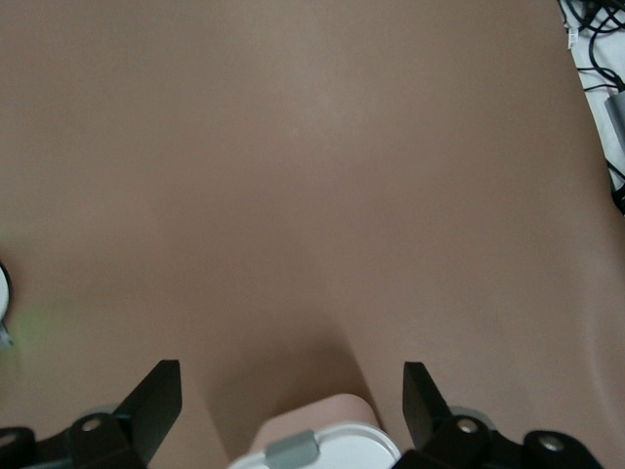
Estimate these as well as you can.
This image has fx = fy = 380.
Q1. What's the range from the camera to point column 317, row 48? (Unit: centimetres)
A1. I'd say 56.6 centimetres.

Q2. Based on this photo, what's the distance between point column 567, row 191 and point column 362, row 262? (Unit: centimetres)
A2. Straight line: 32.5 centimetres.

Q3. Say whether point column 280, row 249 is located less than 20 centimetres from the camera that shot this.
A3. no

